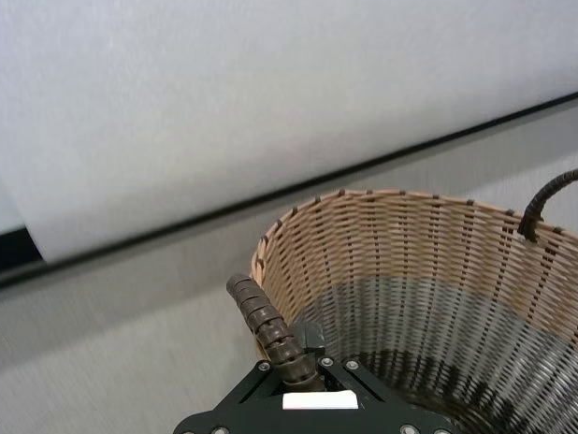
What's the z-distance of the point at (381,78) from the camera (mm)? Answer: 505 mm
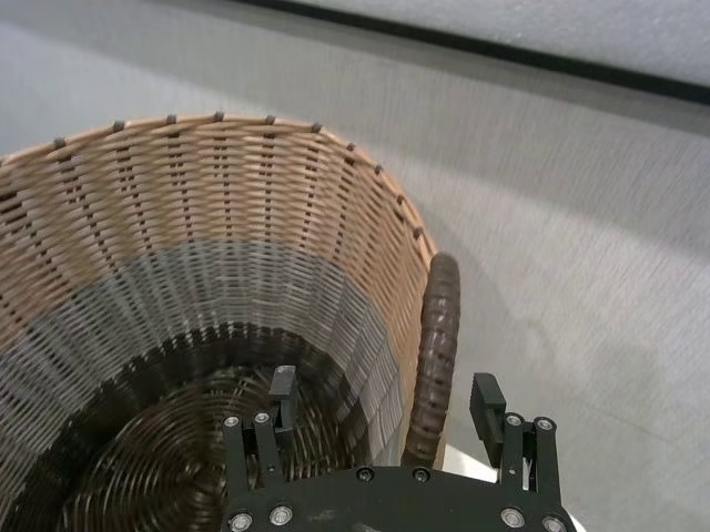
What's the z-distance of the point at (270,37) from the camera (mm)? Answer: 465 mm
